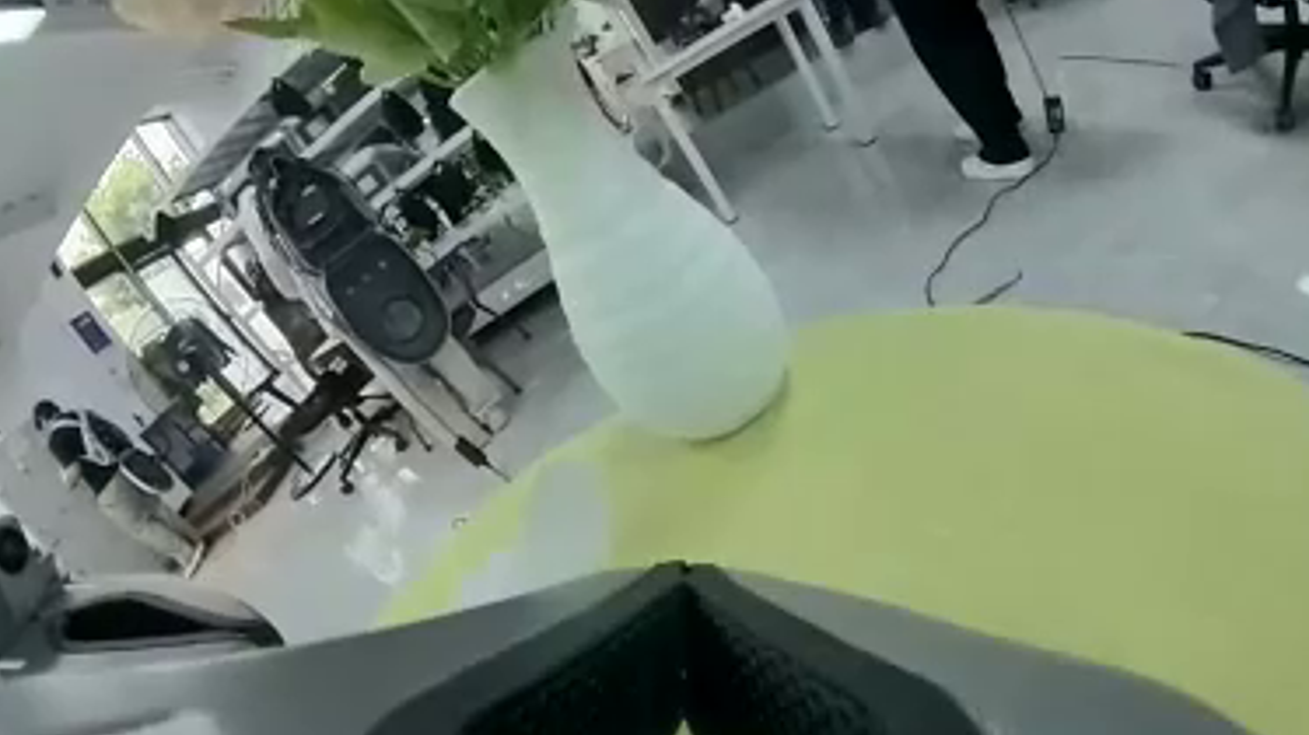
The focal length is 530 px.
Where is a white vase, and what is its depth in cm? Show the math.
Location: (652, 302)
Edges: (556, 283), (693, 199)
Size in the image = √((693 - 556)² + (283 - 199)²) = 161 px
Actual size ≈ 7.2 cm
Distance from the camera = focal length × actual size / size in the image = 530 × 7.2 / 161 = 23.7 cm
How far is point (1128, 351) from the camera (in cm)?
17.0
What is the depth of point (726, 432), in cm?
25.9
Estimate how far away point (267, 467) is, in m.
3.390
